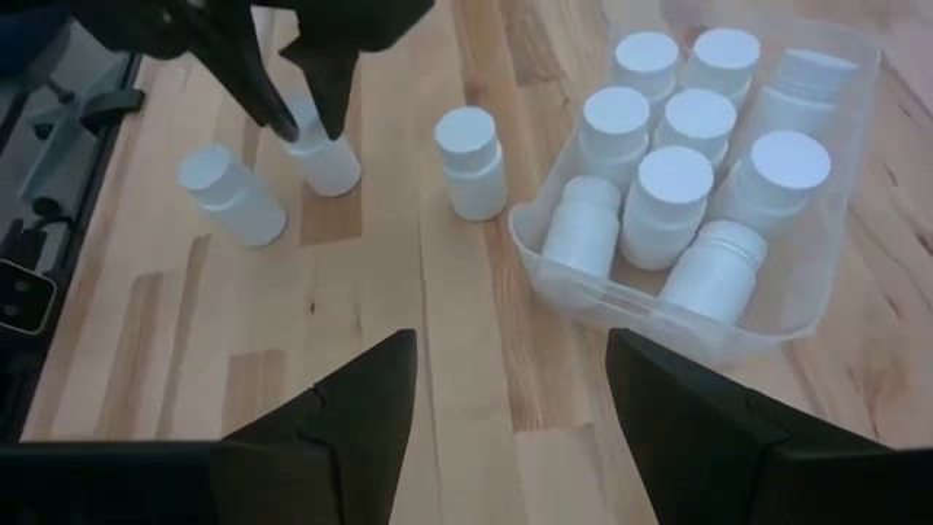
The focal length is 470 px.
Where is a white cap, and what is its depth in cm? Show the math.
Location: (464, 131)
Opposite edges: (457, 110), (478, 169)
Apparent span = √((478 − 457)² + (169 − 110)²) = 63 px
Real span ≈ 3.8 cm
Depth = focal length × real span / apparent span = 470 × 3.8 / 63 = 28.3 cm
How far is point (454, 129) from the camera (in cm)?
27.6
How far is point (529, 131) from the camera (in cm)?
35.8
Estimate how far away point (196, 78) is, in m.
0.452
